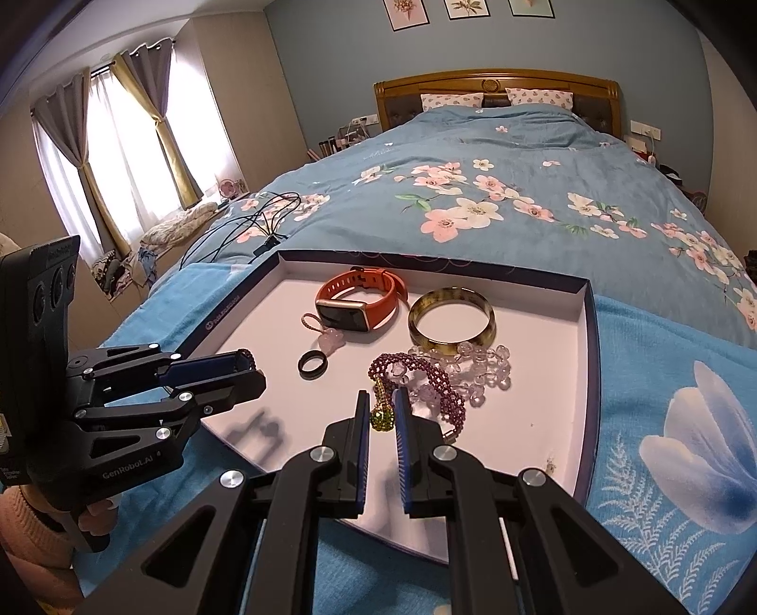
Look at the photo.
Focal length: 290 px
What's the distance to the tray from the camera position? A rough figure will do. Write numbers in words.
fourteen centimetres
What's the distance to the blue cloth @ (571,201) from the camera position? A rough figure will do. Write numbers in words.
fifty-three centimetres
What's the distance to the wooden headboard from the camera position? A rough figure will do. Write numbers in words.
one hundred eighty centimetres
